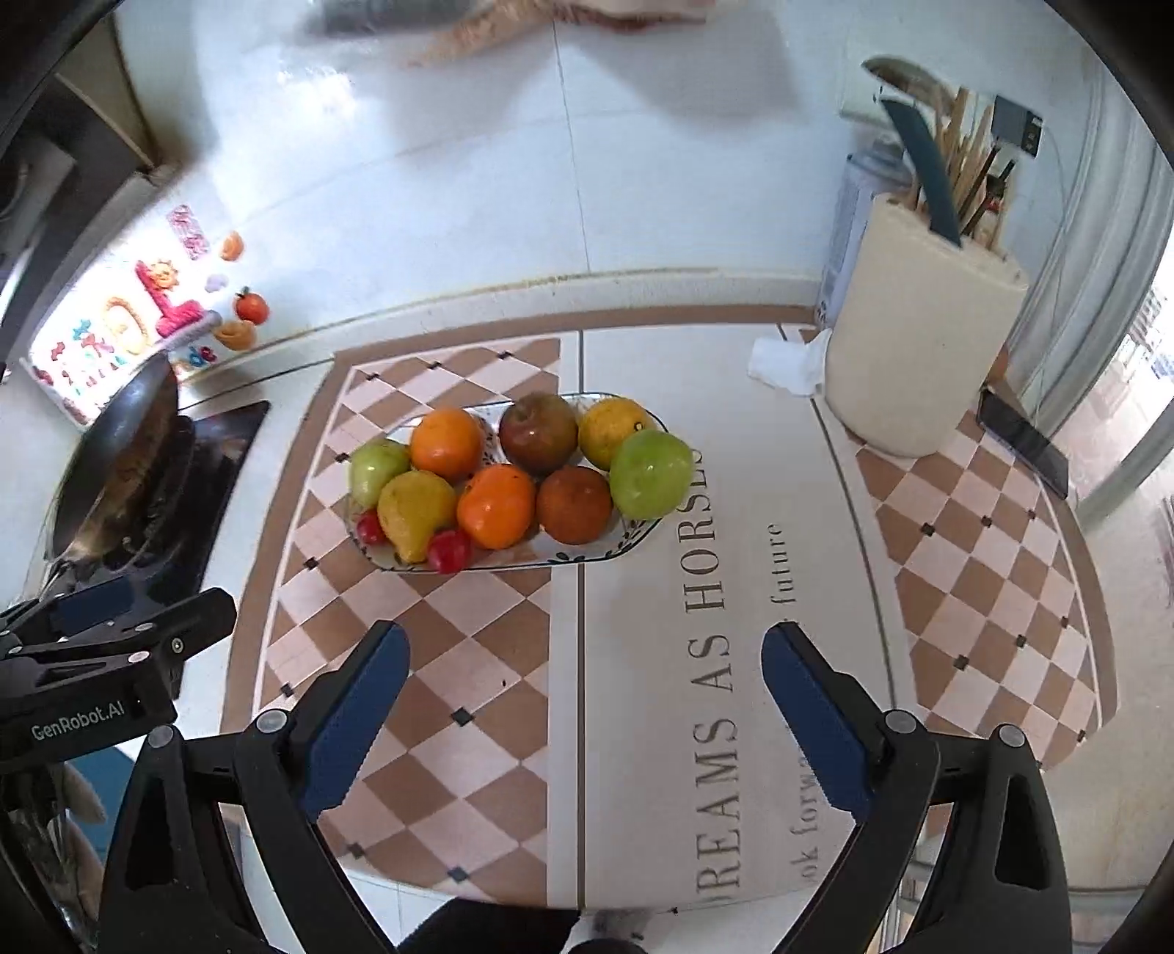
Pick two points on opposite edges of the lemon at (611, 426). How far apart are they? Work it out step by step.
True span ~ 5.4 cm
Edge pixels: (583, 453), (636, 403)
Apparent span = sqrt((636 - 583)**2 + (453 - 403)**2) = 73 px
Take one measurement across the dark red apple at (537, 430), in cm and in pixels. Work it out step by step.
True span ~ 6.3 cm
Edge pixels: (505, 411), (575, 453)
Apparent span = sqrt((575 - 505)**2 + (453 - 411)**2) = 82 px
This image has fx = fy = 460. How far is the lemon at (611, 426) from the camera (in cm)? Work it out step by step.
Distance = focal length * true span / apparent span = 460 * 5.4 / 73 = 34.0 cm
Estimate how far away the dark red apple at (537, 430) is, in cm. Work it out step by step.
Distance = focal length * true span / apparent span = 460 * 6.3 / 82 = 35.3 cm
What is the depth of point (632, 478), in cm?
29.0
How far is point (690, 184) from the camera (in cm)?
36.3
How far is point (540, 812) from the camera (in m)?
0.245
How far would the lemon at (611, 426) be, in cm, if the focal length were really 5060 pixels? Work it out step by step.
Distance = focal length * true span / apparent span = 5060 * 5.4 / 73 = 374.3 cm
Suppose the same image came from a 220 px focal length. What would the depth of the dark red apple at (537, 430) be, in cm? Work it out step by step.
Distance = focal length * true span / apparent span = 220 * 6.3 / 82 = 16.9 cm
